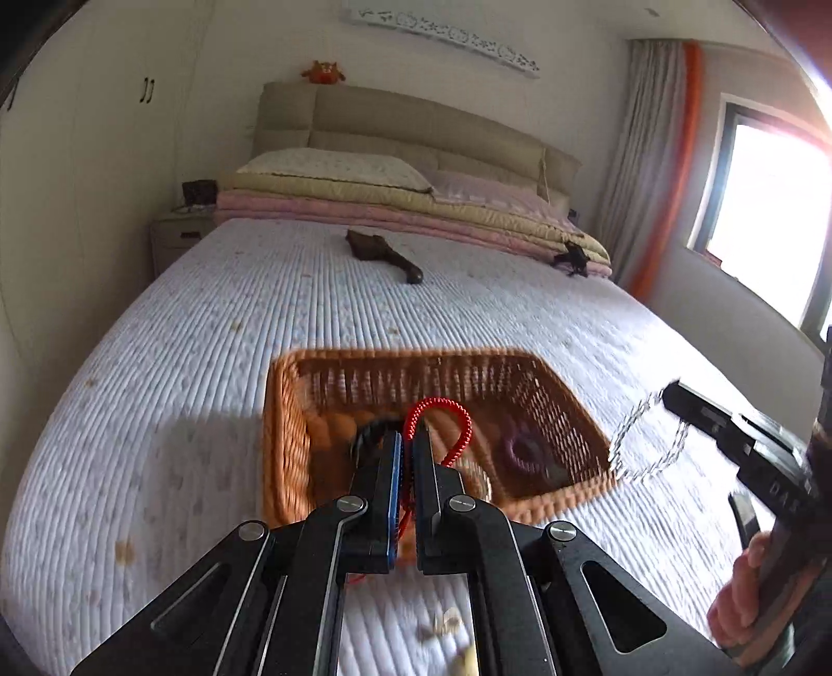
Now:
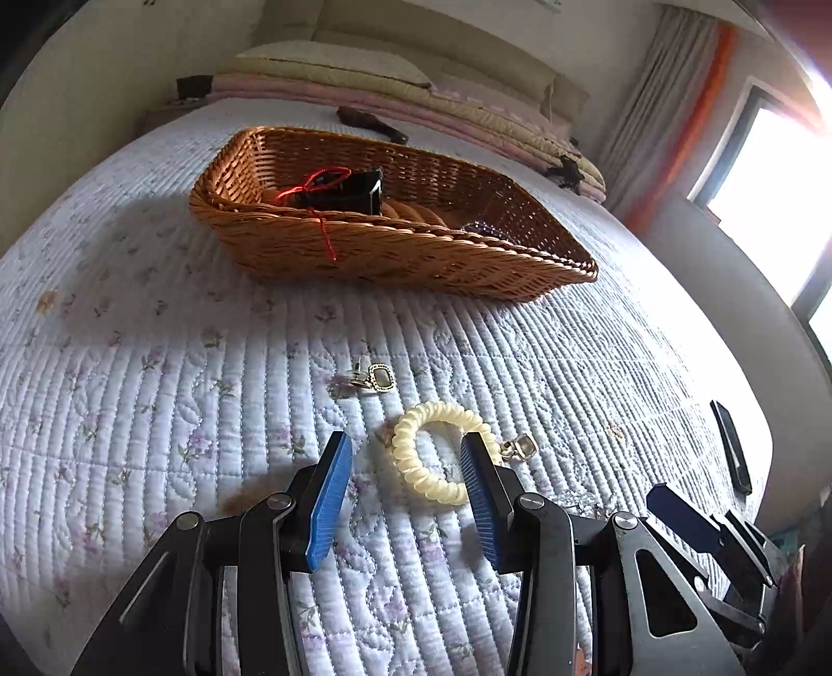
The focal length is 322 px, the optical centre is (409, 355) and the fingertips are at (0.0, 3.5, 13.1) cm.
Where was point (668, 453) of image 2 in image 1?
[679, 585]
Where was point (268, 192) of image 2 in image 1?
[311, 420]
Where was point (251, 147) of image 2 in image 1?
[288, 382]
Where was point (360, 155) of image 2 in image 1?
[396, 368]
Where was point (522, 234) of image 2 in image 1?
[552, 423]
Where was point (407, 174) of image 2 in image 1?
[442, 376]
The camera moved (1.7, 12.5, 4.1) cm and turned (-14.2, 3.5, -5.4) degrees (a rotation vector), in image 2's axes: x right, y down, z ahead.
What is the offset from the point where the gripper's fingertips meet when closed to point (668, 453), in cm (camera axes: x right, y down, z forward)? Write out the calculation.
Match in image 1: (679, 585)
Lens distortion: too large to triangulate
Depth by eye ≈ 20.8 cm
Right of the camera ≈ 23.3 cm
Down from the camera ≈ 8.8 cm
From the fingertips = (right, down, depth) - fingertips = (23.3, 8.8, 20.8) - (0.0, 3.5, 13.1) = (23.3, 5.3, 7.7) cm
Between the fingers? no
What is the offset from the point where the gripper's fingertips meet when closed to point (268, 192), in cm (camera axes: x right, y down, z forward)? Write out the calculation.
Match in image 1: (311, 420)
Lens distortion: too large to triangulate
Depth by eye ≈ 23.7 cm
Right of the camera ≈ -12.4 cm
Down from the camera ≈ -14.3 cm
From the fingertips = (right, down, depth) - fingertips = (-12.4, -14.3, 23.7) - (0.0, 3.5, 13.1) = (-12.4, -17.8, 10.6) cm
Between the fingers? no
